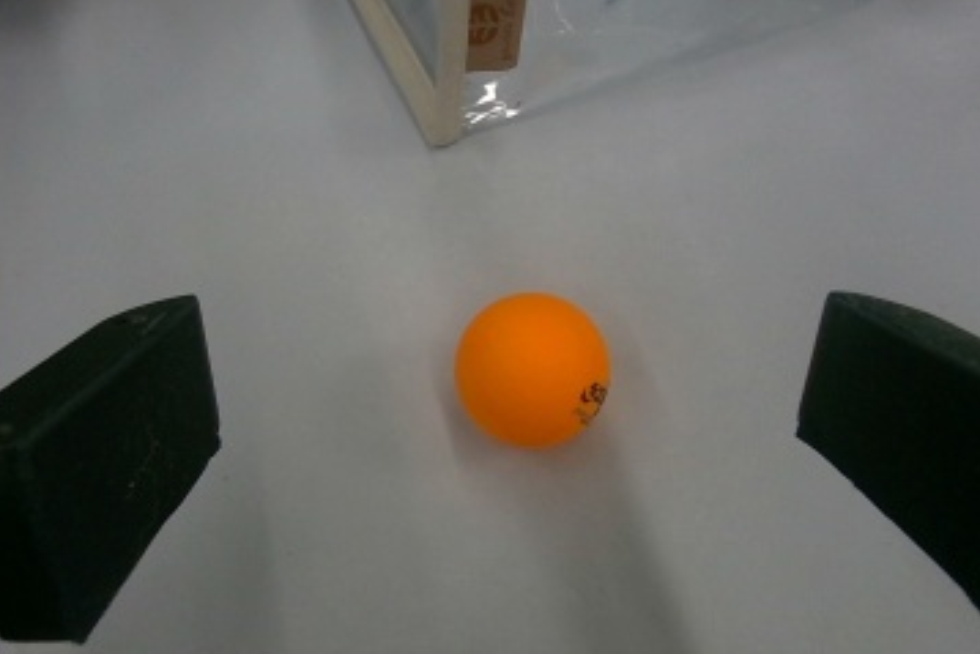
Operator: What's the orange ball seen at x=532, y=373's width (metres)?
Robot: About 0.037 m
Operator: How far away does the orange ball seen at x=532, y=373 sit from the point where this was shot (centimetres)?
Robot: About 14.0 cm
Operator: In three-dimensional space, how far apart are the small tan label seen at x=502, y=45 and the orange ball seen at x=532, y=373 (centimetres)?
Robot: About 10.6 cm
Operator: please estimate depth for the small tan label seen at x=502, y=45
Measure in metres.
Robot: About 0.181 m
